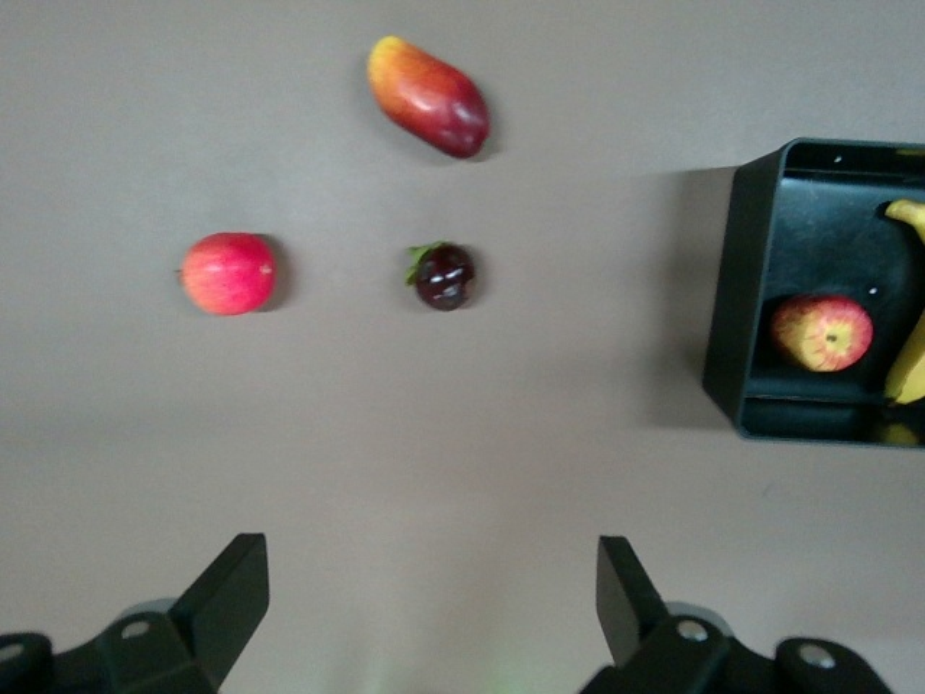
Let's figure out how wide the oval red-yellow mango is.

6.3 centimetres.

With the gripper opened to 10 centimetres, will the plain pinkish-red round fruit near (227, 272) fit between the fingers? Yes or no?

Yes.

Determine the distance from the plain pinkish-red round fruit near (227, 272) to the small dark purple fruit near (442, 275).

18.8 centimetres.

